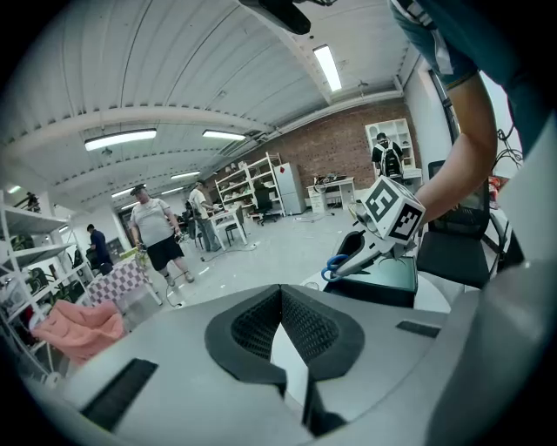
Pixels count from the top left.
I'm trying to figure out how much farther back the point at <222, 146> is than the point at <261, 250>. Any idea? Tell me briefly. About 1.83 meters.
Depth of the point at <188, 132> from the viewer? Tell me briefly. Roughly 2.67 meters from the viewpoint.
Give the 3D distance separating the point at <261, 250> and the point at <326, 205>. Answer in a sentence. They're about 2.63 meters apart.
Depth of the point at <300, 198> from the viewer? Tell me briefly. Close to 4.23 meters.
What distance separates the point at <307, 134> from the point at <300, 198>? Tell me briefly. Looks like 2.07 meters.
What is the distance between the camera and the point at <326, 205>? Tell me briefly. 4.01 meters or so.
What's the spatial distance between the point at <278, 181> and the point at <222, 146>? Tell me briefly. Approximately 2.62 meters.
